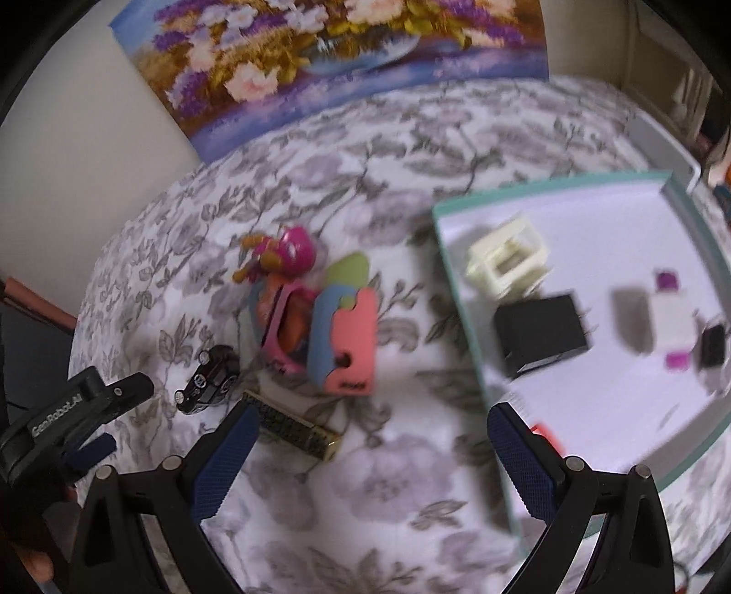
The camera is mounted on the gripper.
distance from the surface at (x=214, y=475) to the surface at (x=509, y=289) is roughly 17.4 centimetres
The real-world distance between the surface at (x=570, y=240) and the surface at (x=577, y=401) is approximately 12.0 centimetres.
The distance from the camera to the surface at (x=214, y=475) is 6.7 centimetres.
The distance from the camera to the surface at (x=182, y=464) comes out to 6.2 centimetres.
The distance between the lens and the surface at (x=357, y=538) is 14.6 centimetres.
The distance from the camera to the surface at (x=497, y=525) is 12.7 centimetres.
